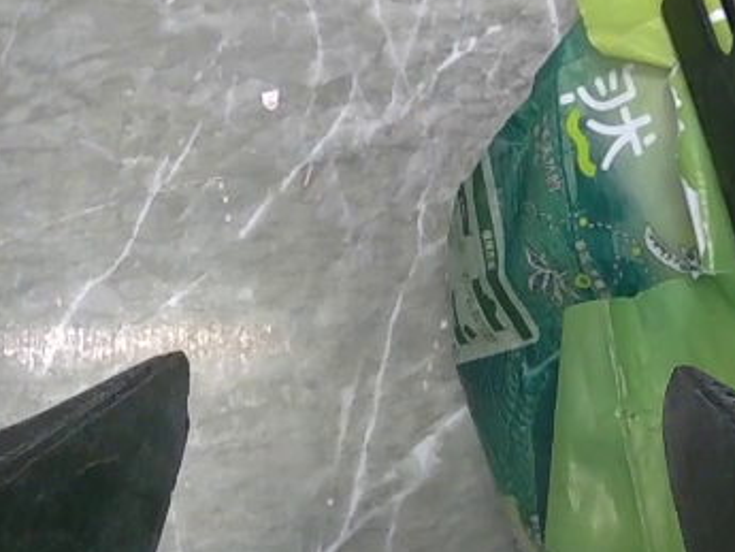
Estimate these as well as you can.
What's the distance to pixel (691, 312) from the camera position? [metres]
Somewhere near 0.245 m.
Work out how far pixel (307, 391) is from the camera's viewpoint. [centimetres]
38.3 cm or so.
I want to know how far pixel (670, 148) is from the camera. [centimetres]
Depth: 25.2 cm.
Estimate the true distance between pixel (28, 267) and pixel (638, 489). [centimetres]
About 27.6 cm.
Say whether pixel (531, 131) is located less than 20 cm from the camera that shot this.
no
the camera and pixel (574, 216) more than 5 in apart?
yes
